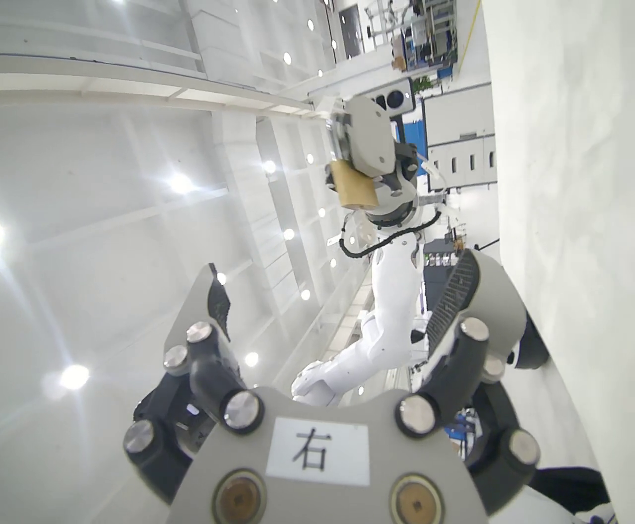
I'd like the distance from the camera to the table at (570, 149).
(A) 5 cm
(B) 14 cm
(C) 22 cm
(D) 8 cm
C
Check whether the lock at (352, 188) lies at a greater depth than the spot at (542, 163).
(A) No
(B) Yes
A
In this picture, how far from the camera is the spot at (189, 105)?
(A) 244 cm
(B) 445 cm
B
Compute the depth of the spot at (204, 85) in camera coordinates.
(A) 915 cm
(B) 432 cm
B
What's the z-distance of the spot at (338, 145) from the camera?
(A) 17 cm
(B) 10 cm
A
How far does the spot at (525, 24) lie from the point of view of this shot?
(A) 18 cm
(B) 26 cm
B
